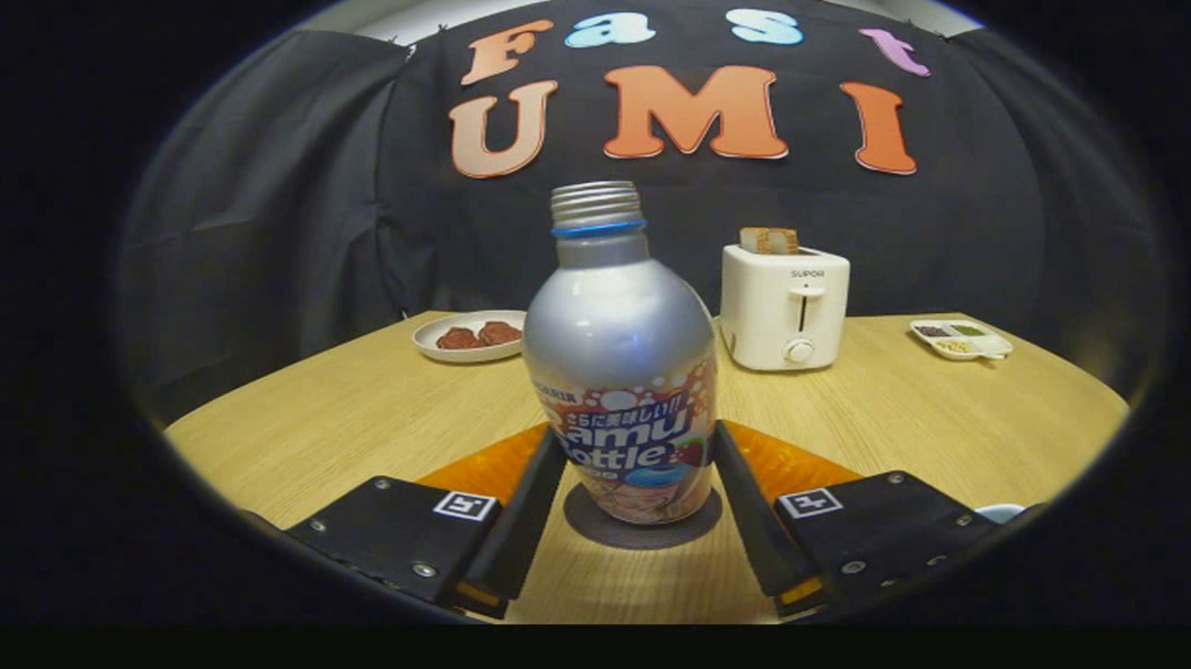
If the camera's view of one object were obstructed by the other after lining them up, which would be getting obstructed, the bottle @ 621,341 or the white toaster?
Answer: the white toaster
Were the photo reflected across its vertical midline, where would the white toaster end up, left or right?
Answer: left
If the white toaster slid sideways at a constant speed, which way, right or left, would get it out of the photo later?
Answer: left
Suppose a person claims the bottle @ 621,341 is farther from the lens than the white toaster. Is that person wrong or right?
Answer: wrong
